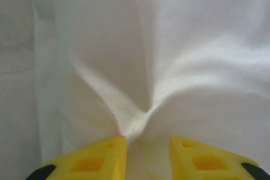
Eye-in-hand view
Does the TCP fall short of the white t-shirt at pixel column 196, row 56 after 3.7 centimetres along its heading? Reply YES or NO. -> YES.
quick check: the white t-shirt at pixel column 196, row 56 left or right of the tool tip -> Pretty sure it's right.
